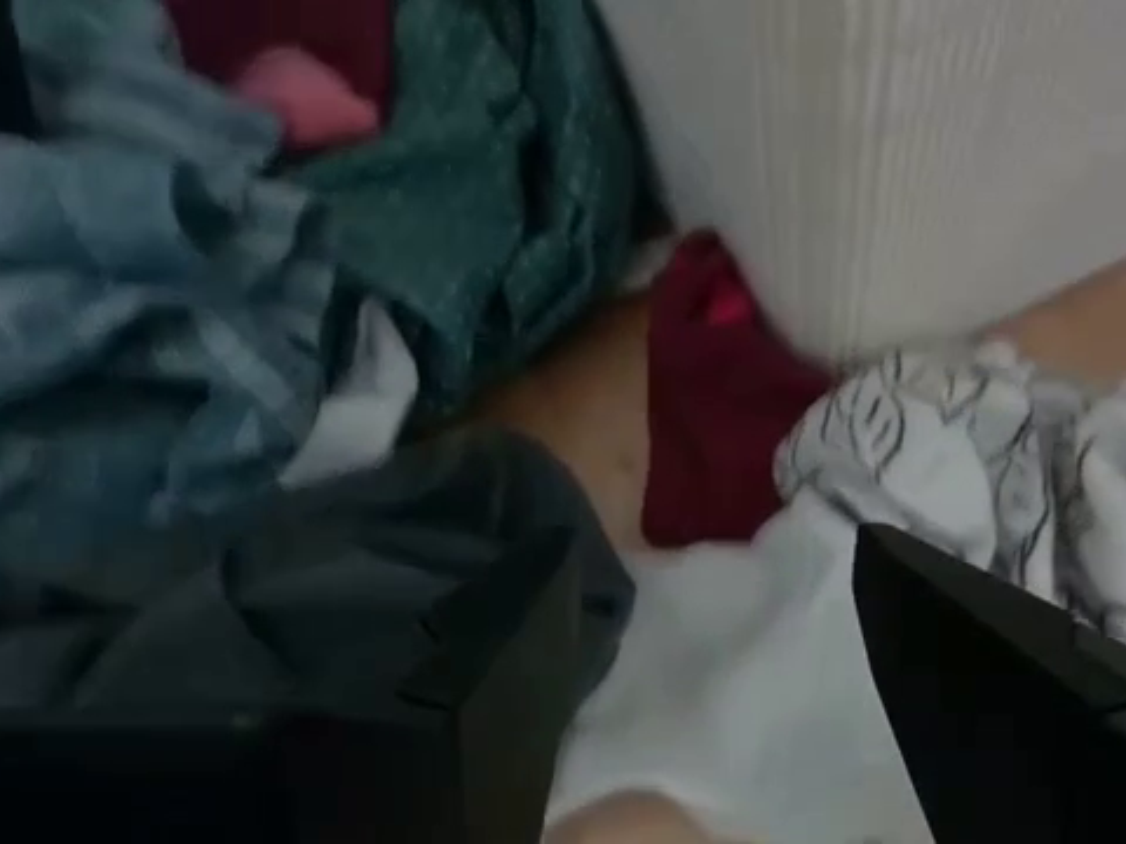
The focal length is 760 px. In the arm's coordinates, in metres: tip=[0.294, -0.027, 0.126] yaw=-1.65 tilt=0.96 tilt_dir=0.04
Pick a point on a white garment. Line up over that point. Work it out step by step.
White garment: at (728, 723)
Where the gripper would land: (756, 720)
Error right in the picture ≈ -0.007 m
Error up in the picture ≈ 0.000 m
Picture right, in the arm's axes = (cos(yaw), sin(yaw)) = (cos(-1.65), sin(-1.65)) = (-0.079, -0.997)
Picture up, in the arm's axes = (-sin(yaw), cos(yaw)) = (0.997, -0.079)
Move = error right × picture right + error up × picture up = -0.007 × (-0.079, -0.997) + 0.000 × (0.997, -0.079) = (0.001, 0.007) m
Target = tip + move = (0.294, -0.027) + (0.001, 0.007) = (0.295, -0.020) m
Distance to move = √(0.001² + 0.007²) = 0.007 m
Lined up before moving (within 0.02 m)? 0.007 < 0.02, so yes
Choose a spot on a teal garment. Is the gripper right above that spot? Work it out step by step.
Teal garment: at (479, 202)
Where the gripper would land: (756, 720)
Error right in the picture ≈ -0.079 m
Error up in the picture ≈ 0.159 m
Picture right, in the arm's axes = (cos(yaw), sin(yaw)) = (cos(-1.65), sin(-1.65)) = (-0.079, -0.997)
Picture up, in the arm's axes = (-sin(yaw), cos(yaw)) = (0.997, -0.079)
Move = error right × picture right + error up × picture up = -0.079 × (-0.079, -0.997) + 0.159 × (0.997, -0.079) = (0.165, 0.066) m
Target = tip + move = (0.294, -0.027) + (0.165, 0.066) = (0.459, 0.039) m
Distance to move = √(0.165² + 0.066²) = 0.178 m
Lined up (within 0.02 m)? 0.178 ≥ 0.02, so no
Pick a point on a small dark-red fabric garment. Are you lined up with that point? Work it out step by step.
Small dark-red fabric garment: at (735, 388)
Where the gripper would land: (756, 720)
Error right in the picture ≈ 0.001 m
Error up in the picture ≈ 0.103 m
Picture right, in the arm's axes = (cos(yaw), sin(yaw)) = (cos(-1.65), sin(-1.65)) = (-0.079, -0.997)
Picture up, in the arm's axes = (-sin(yaw), cos(yaw)) = (0.997, -0.079)
Move = error right × picture right + error up × picture up = 0.001 × (-0.079, -0.997) + 0.103 × (0.997, -0.079) = (0.103, -0.009) m
Target = tip + move = (0.294, -0.027) + (0.103, -0.009) = (0.397, -0.036) m
Distance to move = √(0.103² + (-0.009)²) = 0.103 m
Lined up (within 0.02 m)? 0.103 ≥ 0.02, so no
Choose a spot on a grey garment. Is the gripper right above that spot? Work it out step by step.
Grey garment: at (113, 277)
Where the gripper would land: (756, 720)
Error right in the picture ≈ -0.154 m
Error up in the picture ≈ 0.095 m
Picture right, in the arm's axes = (cos(yaw), sin(yaw)) = (cos(-1.65), sin(-1.65)) = (-0.079, -0.997)
Picture up, in the arm's axes = (-sin(yaw), cos(yaw)) = (0.997, -0.079)
Move = error right × picture right + error up × picture up = -0.154 × (-0.079, -0.997) + 0.095 × (0.997, -0.079) = (0.107, 0.146) m
Target = tip + move = (0.294, -0.027) + (0.107, 0.146) = (0.401, 0.119) m
Distance to move = √(0.107² + 0.146²) = 0.181 m
Lined up (within 0.02 m)? 0.181 ≥ 0.02, so no
